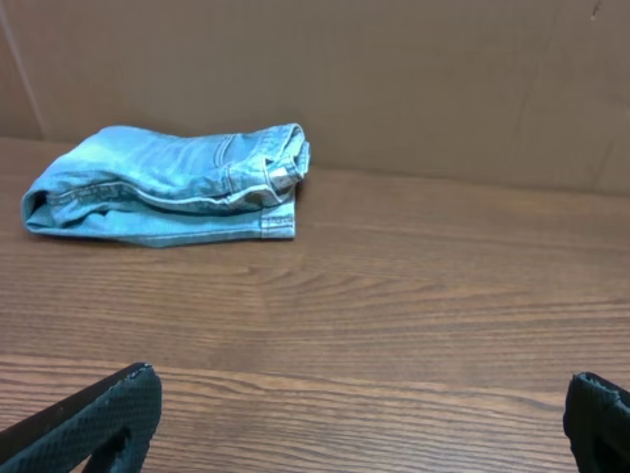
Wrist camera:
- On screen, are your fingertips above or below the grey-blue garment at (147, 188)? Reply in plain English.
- The fingertips appear below the grey-blue garment at (147, 188) in the image.
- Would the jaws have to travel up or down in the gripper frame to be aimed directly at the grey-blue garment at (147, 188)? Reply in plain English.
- It's down.
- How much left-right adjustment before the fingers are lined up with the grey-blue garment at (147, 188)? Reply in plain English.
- About 213mm left, I think.
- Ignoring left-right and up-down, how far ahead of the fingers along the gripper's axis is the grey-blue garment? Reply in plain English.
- About 318mm, forward only.
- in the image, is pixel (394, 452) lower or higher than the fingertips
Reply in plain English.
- Pixel (394, 452) is lower in the image.
